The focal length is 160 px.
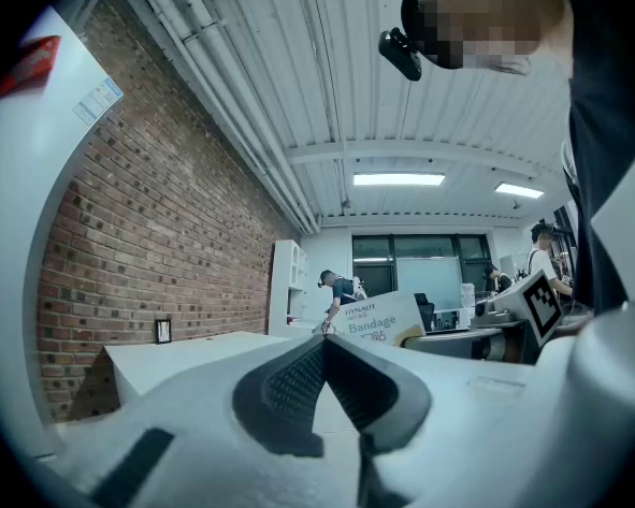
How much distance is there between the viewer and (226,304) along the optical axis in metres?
1.387

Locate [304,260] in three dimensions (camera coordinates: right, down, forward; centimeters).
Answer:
(-23.4, 11.7, 293.4)

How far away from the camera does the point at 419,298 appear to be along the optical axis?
2214 millimetres

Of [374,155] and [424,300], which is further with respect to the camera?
[424,300]

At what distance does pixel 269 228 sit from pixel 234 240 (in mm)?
789

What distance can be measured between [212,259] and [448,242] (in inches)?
188.21

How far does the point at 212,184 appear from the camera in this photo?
1.232m

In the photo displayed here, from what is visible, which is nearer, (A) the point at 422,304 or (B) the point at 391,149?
(B) the point at 391,149

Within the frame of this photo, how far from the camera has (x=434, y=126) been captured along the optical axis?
1.369 metres

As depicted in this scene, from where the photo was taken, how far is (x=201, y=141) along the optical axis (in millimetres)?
1043

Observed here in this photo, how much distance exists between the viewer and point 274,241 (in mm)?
2470

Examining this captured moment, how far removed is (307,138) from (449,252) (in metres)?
4.029

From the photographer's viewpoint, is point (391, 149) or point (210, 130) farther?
point (391, 149)

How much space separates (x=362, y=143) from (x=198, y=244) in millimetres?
2057

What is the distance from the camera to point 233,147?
1463 millimetres

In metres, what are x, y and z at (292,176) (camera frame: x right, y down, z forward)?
(-0.317, -0.985, 1.937)

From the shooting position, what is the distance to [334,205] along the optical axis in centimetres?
324.3

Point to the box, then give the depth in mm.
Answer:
[379, 318], 159 mm
